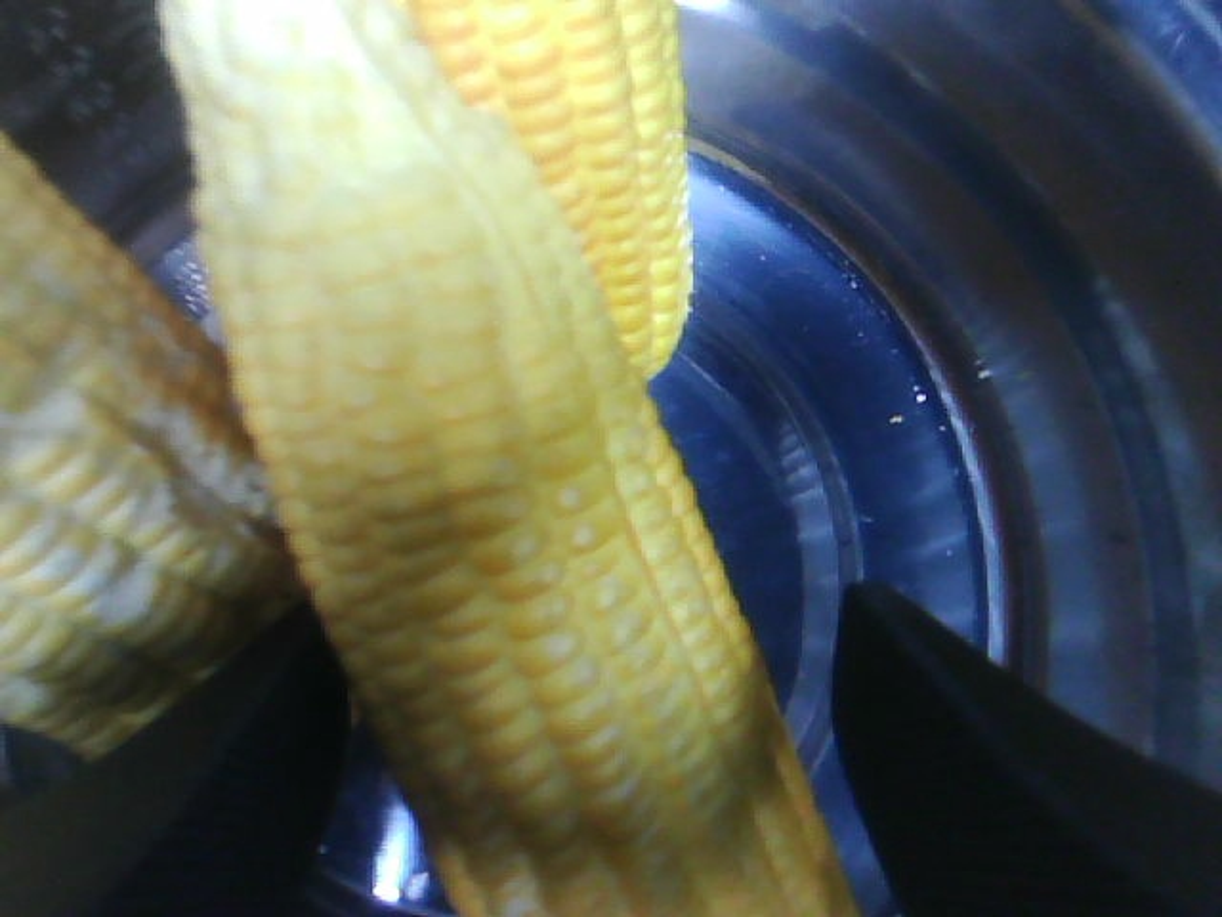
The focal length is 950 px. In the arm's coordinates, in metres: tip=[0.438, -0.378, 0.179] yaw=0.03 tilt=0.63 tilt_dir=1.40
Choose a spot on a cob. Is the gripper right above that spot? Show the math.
Cob: at (493, 524)
Going straight down, the gripper lands at: (588, 656)
Offset right in the image: about -0.016 m
Offset up in the image: about 0.012 m
Image right, in the arm's axes = (cos(yaw), sin(yaw)) = (cos(0.03), sin(0.03)) = (1.000, 0.030)
Image up, in the arm's axes = (-sin(yaw), cos(yaw)) = (-0.030, 1.000)
Move = offset right * image right + offset up * image up = -0.016 * (1.000, 0.030) + 0.012 * (-0.030, 1.000) = (-0.016, 0.012) m
New position = tip + move = (0.438, -0.378) + (-0.016, 0.012) = (0.422, -0.366) m
Distance to move = sqrt((-0.016)^2 + 0.012^2) = 0.02000 m
Lined up (within 0.02 m)? 0.02000 >= 0.02, so no
